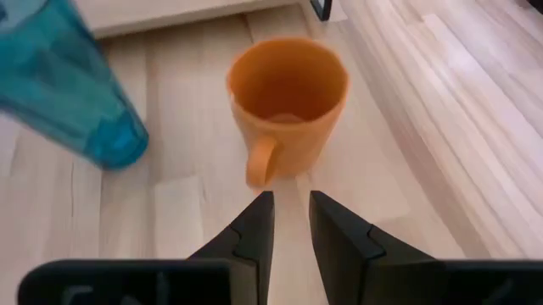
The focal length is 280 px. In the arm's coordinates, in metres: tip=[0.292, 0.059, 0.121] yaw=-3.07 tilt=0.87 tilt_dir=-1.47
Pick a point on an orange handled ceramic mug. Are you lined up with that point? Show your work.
Orange handled ceramic mug: at (287, 75)
Going straight down, the gripper lands at: (288, 256)
Error right in the image ≈ 0.003 m
Error up in the image ≈ 0.137 m
Image right, in the arm's axes = (cos(yaw), sin(yaw)) = (cos(-3.07), sin(-3.07)) = (-0.997, -0.072)
Image up, in the arm's axes = (-sin(yaw), cos(yaw)) = (0.072, -0.997)
Move = error right * image right + error up * image up = 0.003 * (-0.997, -0.072) + 0.137 * (0.072, -0.997) = (0.007, -0.137) m
Goal = tip + move = (0.292, 0.059) + (0.007, -0.137) = (0.299, -0.078) m
Distance to move = sqrt(0.007^2 + (-0.137)^2) = 0.137 m
Lined up (within 0.02 m)? 0.137 >= 0.02, so no
